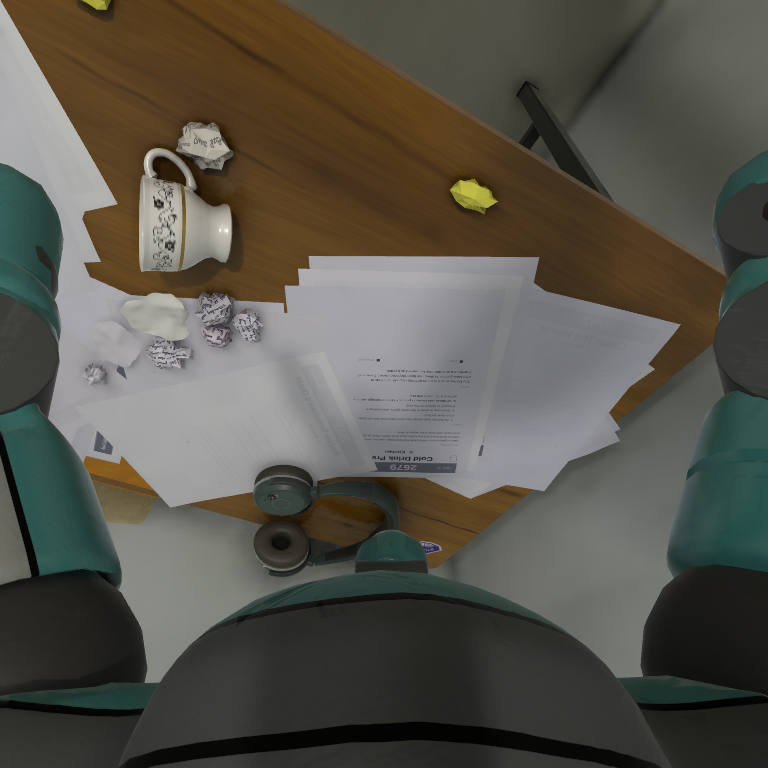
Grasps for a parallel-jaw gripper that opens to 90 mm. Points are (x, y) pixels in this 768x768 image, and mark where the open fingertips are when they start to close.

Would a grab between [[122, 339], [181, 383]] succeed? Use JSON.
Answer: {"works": false, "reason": "misses"}

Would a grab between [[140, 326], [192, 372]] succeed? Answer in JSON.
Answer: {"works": true}

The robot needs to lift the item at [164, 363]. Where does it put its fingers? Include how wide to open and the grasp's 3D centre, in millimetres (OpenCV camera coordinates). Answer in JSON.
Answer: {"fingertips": [[137, 335], [200, 358]], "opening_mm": 64, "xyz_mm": [-218, -37, 572]}

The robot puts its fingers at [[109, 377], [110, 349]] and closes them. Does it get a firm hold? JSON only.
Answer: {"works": false, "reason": "finger_hits_object"}

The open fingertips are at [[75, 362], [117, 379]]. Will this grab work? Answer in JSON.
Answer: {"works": true}

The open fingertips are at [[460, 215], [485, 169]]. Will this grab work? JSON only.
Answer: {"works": true}

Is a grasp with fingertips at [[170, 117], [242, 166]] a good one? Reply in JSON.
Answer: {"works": true}

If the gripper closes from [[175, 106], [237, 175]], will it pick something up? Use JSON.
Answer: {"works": true}

